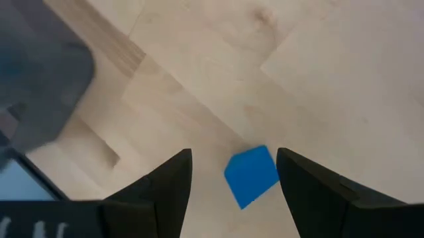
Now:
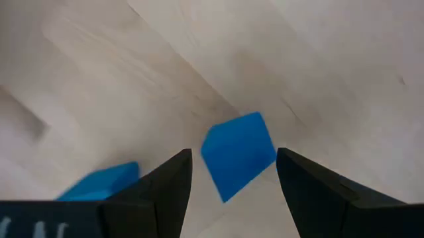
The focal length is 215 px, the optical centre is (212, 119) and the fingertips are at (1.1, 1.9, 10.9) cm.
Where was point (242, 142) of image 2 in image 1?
[252, 166]
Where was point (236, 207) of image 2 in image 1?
[251, 214]
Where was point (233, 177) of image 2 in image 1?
[248, 191]
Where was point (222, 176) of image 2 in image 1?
[239, 191]
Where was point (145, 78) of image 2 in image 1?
[184, 123]
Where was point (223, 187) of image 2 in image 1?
[240, 198]
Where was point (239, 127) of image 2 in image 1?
[250, 156]
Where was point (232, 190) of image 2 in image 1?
[247, 200]
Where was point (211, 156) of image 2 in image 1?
[232, 176]
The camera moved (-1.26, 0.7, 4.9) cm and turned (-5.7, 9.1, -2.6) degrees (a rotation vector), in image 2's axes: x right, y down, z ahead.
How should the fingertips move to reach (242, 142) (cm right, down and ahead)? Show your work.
Match in image 1: (252, 166)
Lens distortion: small
Without the rotation = (252, 166) rotated by (5.7, -9.1, 2.6) degrees = (215, 144)
Shift in x = 215 - 242 = -27 px
Pixels from centre = 215 - 212 = 3 px
Depth = (focal length · move right - pixels from centre · move ahead) / shift = (215 · (-1.26) - 3 · 4.9) / (-27) = (-270.9 - 14.7) / (-27) = -285.6 / (-27) = 10.6 cm
Right of the camera = (x - centre x) · depth / focal length = (242 - 212) · 10.6 / 215 = 1.5 cm
Down from the camera = (y - centre y) · depth / focal length = (142 - 119) · 10.6 / 215 = 1.1 cm
Offset = (right, down, depth) - fingertips = (1.5, 1.1, 10.6) - (1.1, 1.9, 10.9) = (0.4, -0.8, -0.3) cm
Would closing now pinch that exact spot? yes
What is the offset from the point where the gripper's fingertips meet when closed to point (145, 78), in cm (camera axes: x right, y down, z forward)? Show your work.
Match in image 1: (184, 123)
Lens distortion: small
Without the rotation = (184, 123) rotated by (5.7, -9.1, 2.6) degrees = (148, 99)
Shift in y = 99 - 78 = 21 px
Pixels from centre = 99 - 119 = -20 px
Depth = (focal length · move down - pixels from centre · move ahead) / shift = (215 · 0.7 - (-20) · 4.9) / 21 = (150.5 - (-98)) / 21 = 248.5 / 21 = 11.8 cm
Right of the camera = (x - centre x) · depth / focal length = (145 - 212) · 11.8 / 215 = -3.7 cm
Down from the camera = (y - centre y) · depth / focal length = (78 - 119) · 11.8 / 215 = -2.3 cm
Offset = (right, down, depth) - fingertips = (-3.7, -2.3, 11.8) - (1.1, 1.9, 10.9) = (-4.8, -4.2, 0.9) cm
Would closing now pinch that exact spot? no
